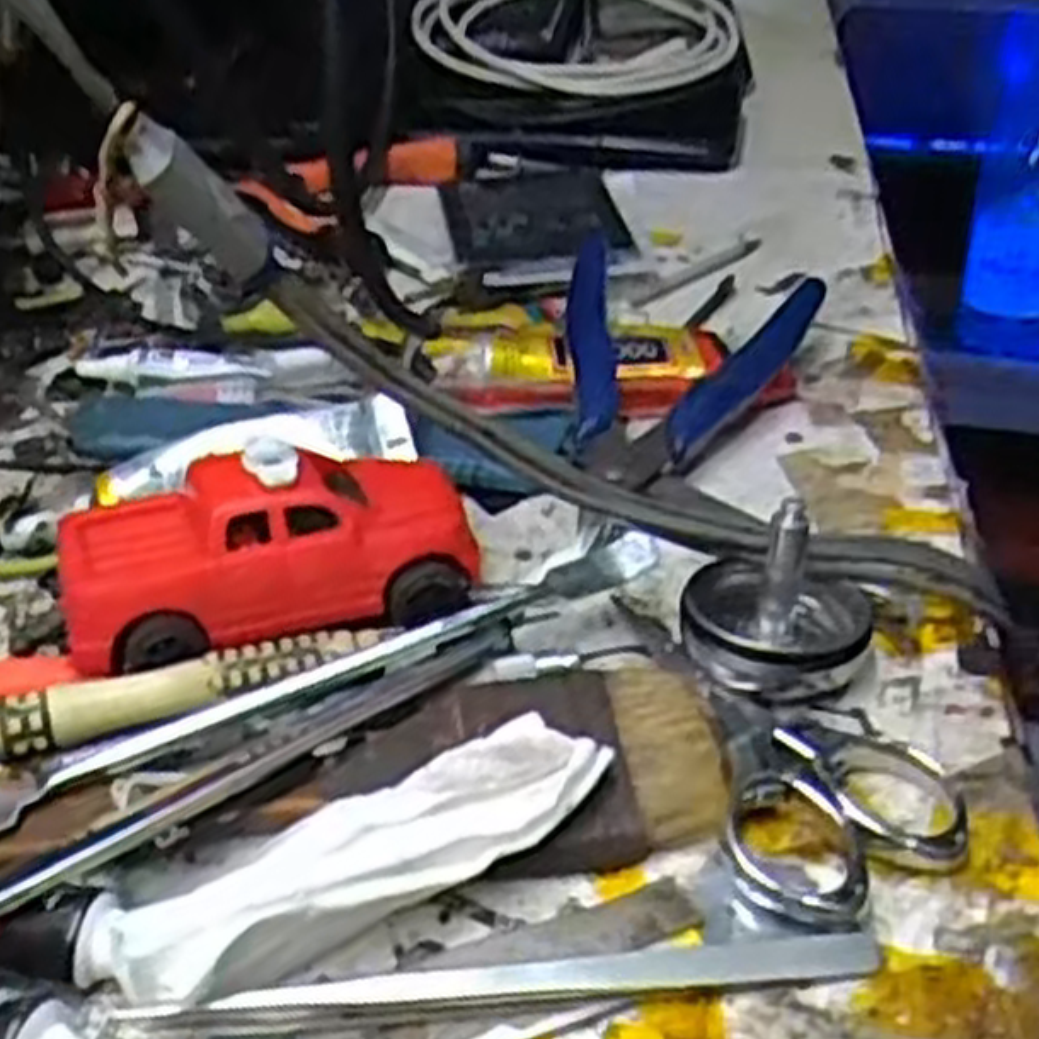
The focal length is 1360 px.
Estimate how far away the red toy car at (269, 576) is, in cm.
31.5
